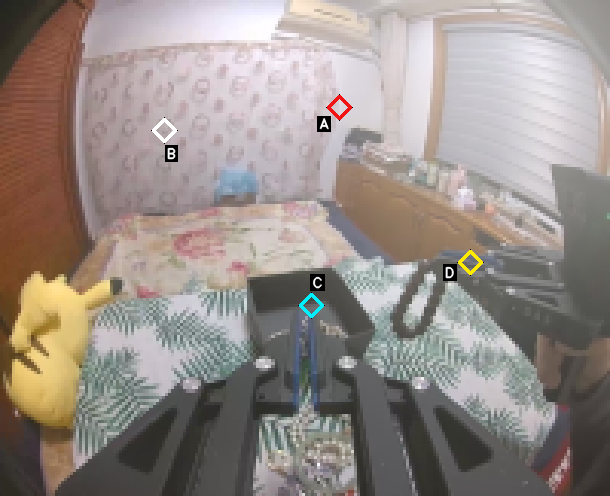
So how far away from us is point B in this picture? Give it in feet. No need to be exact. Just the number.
5

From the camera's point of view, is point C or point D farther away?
point C

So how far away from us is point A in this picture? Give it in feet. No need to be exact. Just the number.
6

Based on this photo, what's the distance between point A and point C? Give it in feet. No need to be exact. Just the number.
7

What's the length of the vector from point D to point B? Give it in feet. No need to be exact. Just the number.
7

